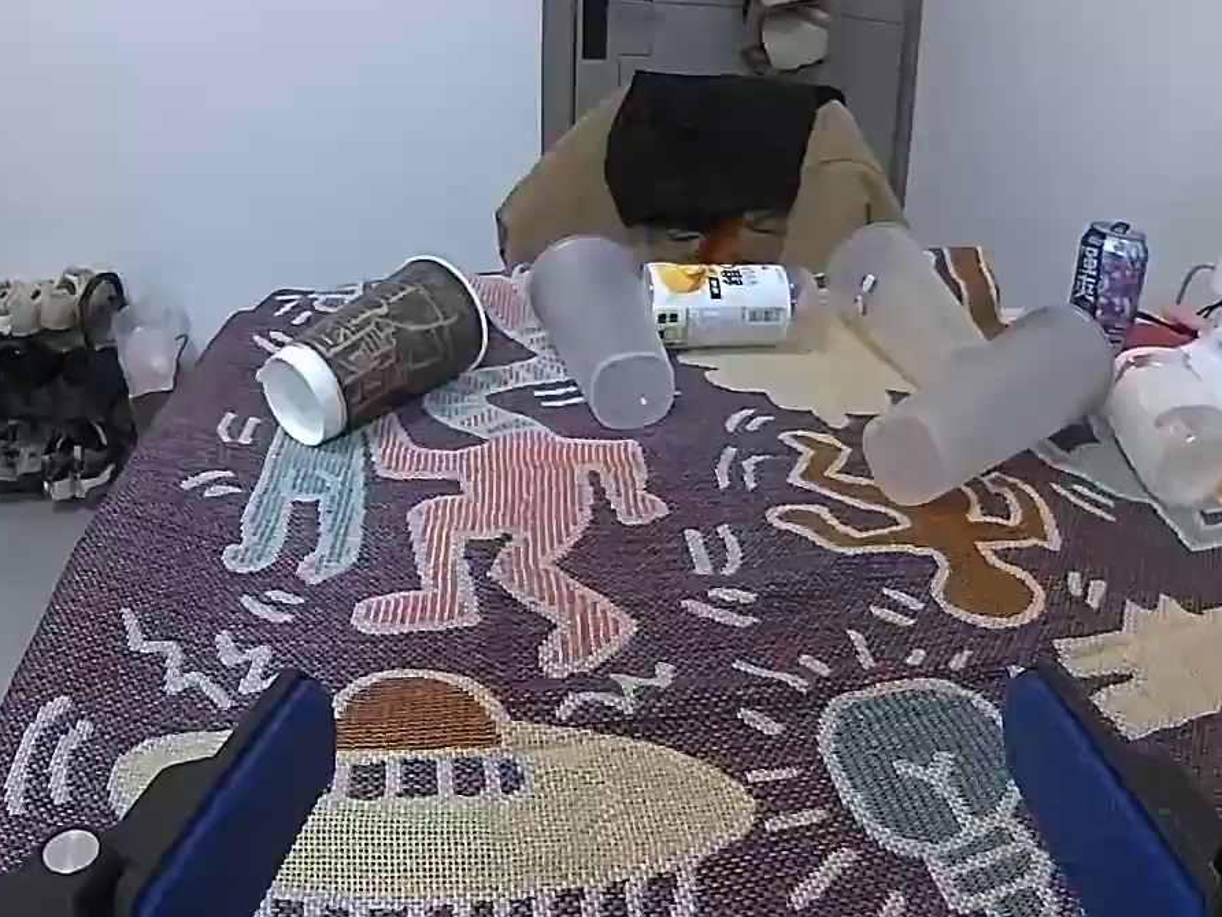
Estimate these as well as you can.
Q1. Dragging the dark printed cup @ (380, 366) to the left in the image: toward the centre or away from the centre?
A1. away from the centre

Q2. To crop this photo so the dark printed cup @ (380, 366) stays in but the white-and-yellow labelled bottle @ (722, 304) is cut off, which side should I trim from, left or right?
A2. right

